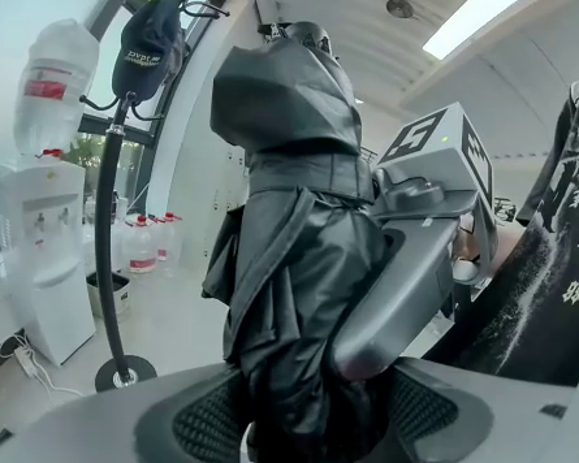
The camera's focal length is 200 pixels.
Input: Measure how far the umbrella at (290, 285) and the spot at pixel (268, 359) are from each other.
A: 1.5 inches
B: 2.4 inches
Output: A
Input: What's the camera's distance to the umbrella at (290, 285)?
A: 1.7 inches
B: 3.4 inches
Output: B
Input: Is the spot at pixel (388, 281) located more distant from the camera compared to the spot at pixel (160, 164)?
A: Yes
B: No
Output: B
